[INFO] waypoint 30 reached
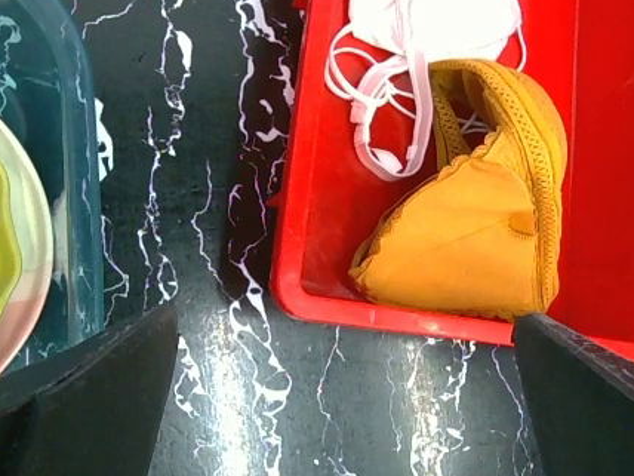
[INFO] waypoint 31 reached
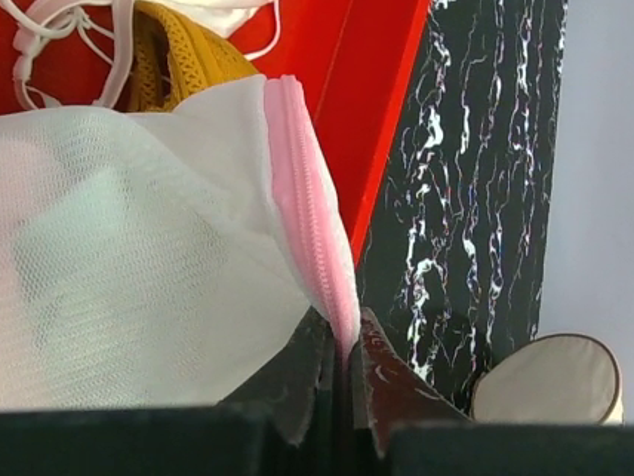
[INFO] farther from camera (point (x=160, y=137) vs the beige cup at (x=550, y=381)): beige cup at (x=550, y=381)
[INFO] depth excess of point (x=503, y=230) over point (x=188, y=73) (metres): 0.386
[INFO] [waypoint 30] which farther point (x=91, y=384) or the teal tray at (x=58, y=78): teal tray at (x=58, y=78)
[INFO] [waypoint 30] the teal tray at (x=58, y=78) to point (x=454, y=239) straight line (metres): 0.261
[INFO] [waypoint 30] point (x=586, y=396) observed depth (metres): 0.102
